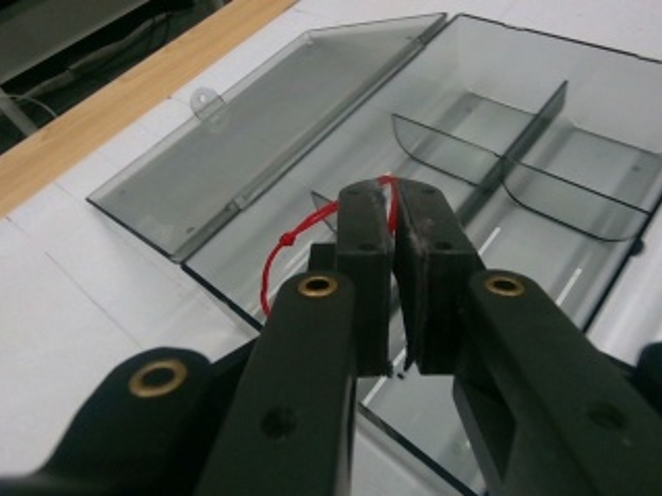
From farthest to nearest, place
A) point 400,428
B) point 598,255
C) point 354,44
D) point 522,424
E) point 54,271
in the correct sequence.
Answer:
1. point 354,44
2. point 54,271
3. point 598,255
4. point 400,428
5. point 522,424

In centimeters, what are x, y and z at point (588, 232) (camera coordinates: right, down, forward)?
(11.0, -0.7, 18.3)

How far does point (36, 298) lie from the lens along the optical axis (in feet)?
0.75

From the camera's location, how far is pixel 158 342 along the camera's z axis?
0.20 m

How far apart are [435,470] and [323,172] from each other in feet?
0.43

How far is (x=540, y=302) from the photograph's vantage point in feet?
0.23

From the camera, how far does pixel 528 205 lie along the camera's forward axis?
19.7cm

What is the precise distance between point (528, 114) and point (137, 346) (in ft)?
0.73

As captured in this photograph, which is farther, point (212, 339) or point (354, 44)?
point (354, 44)

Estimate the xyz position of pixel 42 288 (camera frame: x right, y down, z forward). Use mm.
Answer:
(-143, 20, 232)

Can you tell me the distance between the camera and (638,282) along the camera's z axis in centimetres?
16.8

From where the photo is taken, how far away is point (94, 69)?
5.829 ft

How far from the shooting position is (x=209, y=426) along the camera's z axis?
0.06 metres

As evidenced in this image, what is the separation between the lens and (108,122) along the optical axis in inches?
13.44

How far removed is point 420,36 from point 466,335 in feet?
0.60

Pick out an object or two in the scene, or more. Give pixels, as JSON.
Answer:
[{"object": "red string", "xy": [288, 240]}]

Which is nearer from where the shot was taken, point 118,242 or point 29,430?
point 29,430

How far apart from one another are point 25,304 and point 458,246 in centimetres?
22.7
